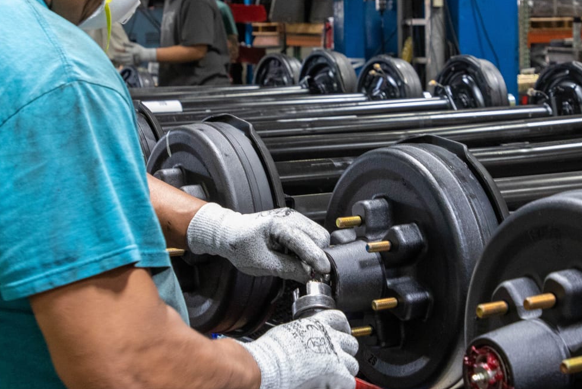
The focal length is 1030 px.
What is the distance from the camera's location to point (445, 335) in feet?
6.88

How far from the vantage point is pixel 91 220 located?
1.18 meters

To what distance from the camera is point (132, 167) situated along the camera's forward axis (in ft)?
4.08

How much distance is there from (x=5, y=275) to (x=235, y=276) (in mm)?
1422

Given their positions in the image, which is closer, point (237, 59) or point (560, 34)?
point (237, 59)

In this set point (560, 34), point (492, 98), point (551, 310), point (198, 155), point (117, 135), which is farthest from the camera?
point (560, 34)

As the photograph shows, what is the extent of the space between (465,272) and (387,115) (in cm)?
253

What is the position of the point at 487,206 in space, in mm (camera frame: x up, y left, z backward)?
(-25, -401, -2092)

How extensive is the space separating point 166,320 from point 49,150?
25cm

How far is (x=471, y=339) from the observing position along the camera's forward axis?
1803mm

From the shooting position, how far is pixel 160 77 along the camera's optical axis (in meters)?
6.38

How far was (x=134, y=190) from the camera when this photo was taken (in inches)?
49.0

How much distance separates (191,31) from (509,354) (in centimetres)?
441

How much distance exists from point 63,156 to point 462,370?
101 centimetres

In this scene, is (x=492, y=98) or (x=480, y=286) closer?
(x=480, y=286)

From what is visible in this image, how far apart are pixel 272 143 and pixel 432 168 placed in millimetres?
1673

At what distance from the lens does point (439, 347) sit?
2.11 metres

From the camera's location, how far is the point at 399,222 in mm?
2205

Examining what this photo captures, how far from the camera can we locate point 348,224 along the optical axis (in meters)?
2.17

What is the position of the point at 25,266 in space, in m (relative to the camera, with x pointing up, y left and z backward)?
(-0.08, 0.29, -1.17)

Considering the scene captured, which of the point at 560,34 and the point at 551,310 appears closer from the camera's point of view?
the point at 551,310

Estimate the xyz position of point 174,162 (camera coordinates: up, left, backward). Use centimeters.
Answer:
(9, 32, -290)

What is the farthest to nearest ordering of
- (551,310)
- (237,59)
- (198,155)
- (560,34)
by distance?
(560,34), (237,59), (198,155), (551,310)
